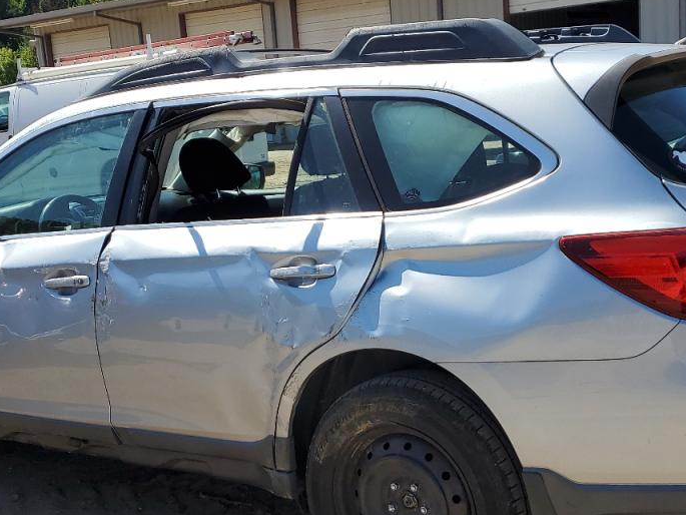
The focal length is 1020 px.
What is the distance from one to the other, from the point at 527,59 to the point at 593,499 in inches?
57.0

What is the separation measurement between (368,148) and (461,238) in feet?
1.84

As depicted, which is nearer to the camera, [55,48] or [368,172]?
[368,172]

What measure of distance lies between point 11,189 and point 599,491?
296 centimetres

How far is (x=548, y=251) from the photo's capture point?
9.77ft

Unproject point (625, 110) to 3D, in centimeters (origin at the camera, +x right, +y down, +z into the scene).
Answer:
(87, -45, 315)

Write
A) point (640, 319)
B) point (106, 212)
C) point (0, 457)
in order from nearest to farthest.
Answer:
point (640, 319), point (106, 212), point (0, 457)

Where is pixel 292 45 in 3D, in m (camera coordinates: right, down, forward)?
(-1.21, -5.13, 25.14)

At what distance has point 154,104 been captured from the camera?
4.14 meters

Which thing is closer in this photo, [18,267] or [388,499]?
[388,499]

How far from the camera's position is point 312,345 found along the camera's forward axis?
3.40m

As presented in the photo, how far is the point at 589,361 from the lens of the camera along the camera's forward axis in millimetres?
2891

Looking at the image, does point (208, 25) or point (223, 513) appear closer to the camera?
point (223, 513)

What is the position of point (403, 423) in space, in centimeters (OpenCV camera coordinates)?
(19, 53, 321)

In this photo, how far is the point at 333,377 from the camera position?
3541 millimetres

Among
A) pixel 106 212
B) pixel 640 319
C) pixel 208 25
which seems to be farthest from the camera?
pixel 208 25

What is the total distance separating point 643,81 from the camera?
3330 millimetres

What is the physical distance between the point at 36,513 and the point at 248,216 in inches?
75.2

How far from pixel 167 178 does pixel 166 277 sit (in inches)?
25.0

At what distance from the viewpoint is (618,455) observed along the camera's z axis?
2896 millimetres

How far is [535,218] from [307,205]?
2.98ft

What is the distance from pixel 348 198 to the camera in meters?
3.49

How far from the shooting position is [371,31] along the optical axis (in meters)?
3.82
